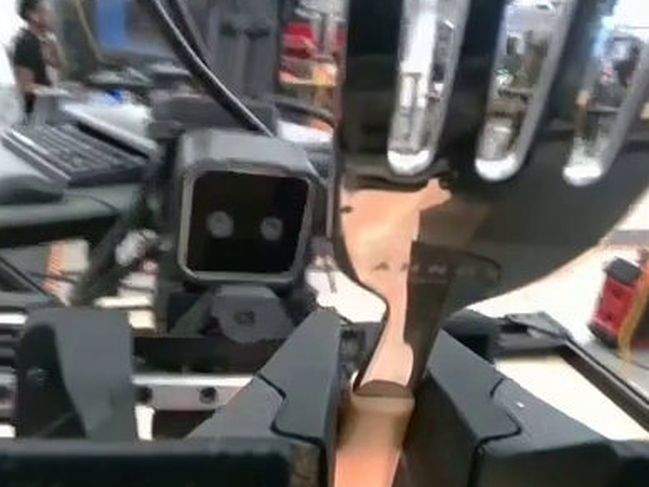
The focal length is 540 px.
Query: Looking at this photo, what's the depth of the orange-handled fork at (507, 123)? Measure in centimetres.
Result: 7.0
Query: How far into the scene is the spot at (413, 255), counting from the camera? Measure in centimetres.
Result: 7.5
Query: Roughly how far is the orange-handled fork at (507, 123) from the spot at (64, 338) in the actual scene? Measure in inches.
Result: 5.0
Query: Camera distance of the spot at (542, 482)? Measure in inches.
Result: 1.9
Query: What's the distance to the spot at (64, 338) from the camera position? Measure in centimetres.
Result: 14.4
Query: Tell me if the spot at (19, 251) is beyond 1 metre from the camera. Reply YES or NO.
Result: NO
